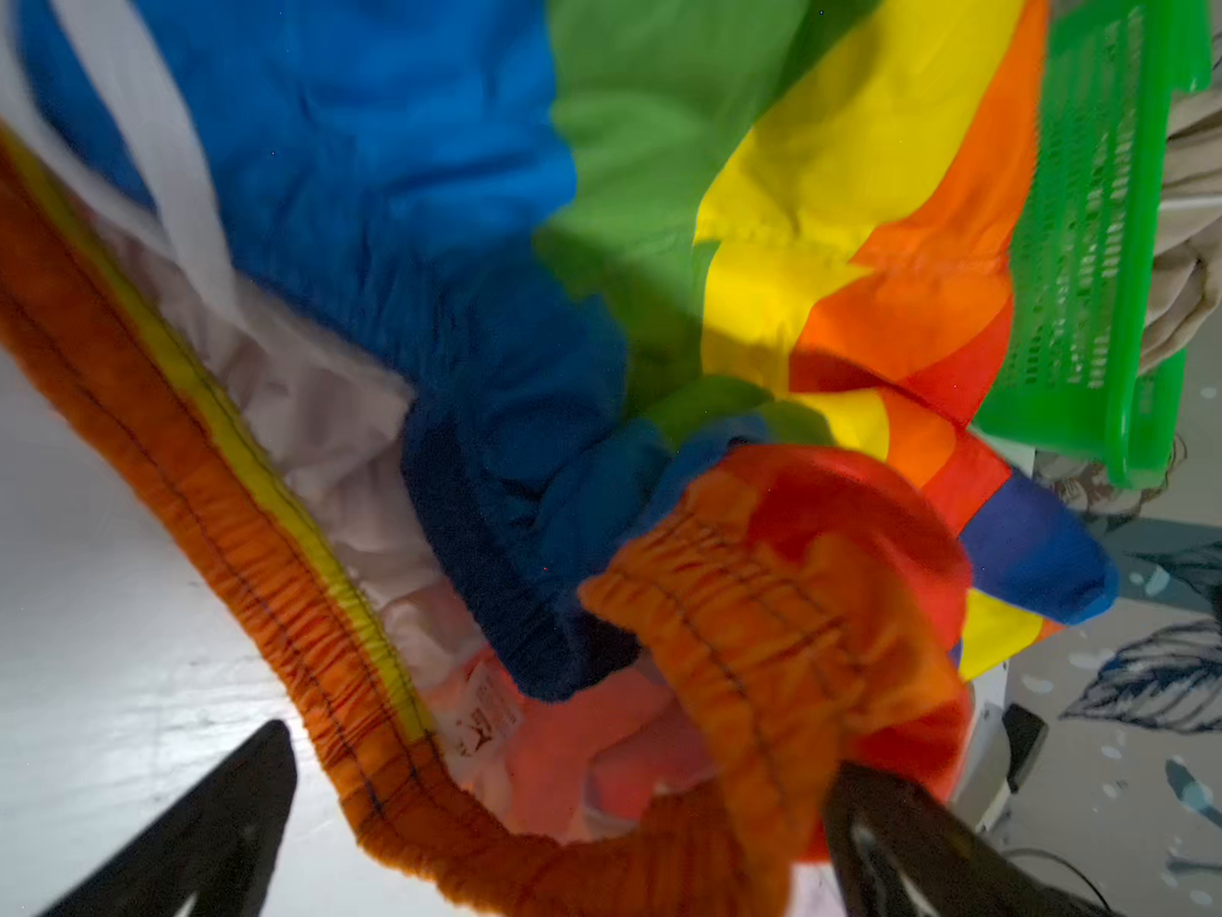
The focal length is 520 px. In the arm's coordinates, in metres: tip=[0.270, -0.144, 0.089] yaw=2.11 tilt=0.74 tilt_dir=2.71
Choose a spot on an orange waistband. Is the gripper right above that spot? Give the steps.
Orange waistband: at (311, 604)
Where the gripper would land: (393, 613)
Gap right in the image ≈ -0.022 m
Gap up in the image ≈ 0.008 m
Image right, in the arm's axes = (cos(yaw), sin(yaw)) = (cos(2.11), sin(2.11)) = (-0.513, 0.858)
Image up, in the arm's axes = (-sin(yaw), cos(yaw)) = (-0.858, -0.513)
Move = gap right · image right + gap up · image up = -0.022 · (-0.513, 0.858) + 0.008 · (-0.858, -0.513) = (0.004, -0.023) m
Goal = tip + move = (0.270, -0.144) + (0.004, -0.023) = (0.274, -0.167) m
Distance to move = √(0.004² + (-0.023)²) = 0.023 m
Lined up (within 0.02 m)? 0.023 ≥ 0.02, so no
